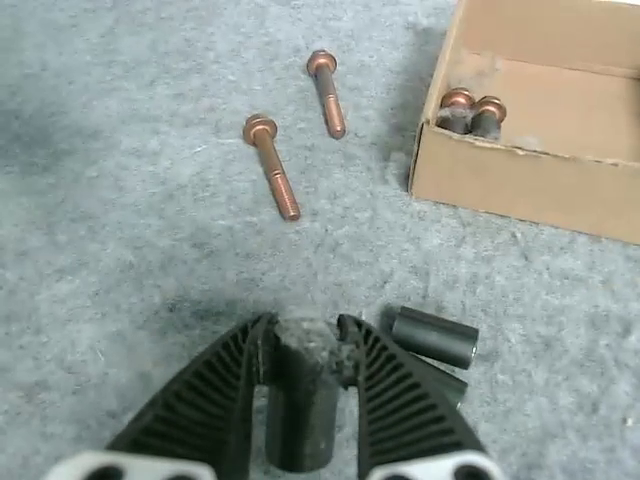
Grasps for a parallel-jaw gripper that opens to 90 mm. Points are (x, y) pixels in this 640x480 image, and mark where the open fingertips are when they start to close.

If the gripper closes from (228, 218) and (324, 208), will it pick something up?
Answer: No

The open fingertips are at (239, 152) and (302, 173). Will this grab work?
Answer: No

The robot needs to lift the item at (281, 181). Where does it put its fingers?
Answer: [[245, 180], [301, 163]]

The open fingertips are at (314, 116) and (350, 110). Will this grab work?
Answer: Yes

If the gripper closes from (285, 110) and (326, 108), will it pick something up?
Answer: No

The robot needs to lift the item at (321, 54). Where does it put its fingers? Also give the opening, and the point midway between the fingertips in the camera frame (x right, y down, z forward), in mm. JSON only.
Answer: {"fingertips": [[303, 100], [354, 97]], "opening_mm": 33, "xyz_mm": [-1, -92, 293]}

